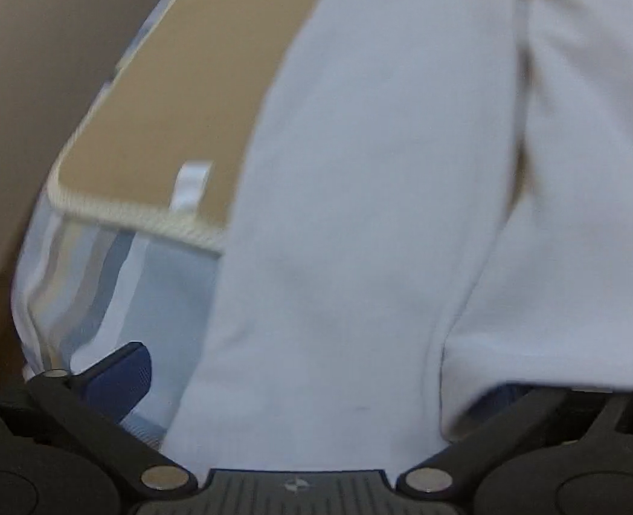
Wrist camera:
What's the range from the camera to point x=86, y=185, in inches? ~11.5 inches.
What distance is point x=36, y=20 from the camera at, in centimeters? ~96.2 centimeters.
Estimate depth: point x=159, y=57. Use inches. ~13.1 inches.
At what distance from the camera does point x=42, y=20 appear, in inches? ~38.4 inches.
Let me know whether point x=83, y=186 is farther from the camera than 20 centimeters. Yes.
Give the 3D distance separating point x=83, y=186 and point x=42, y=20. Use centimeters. ~109.7 centimeters.
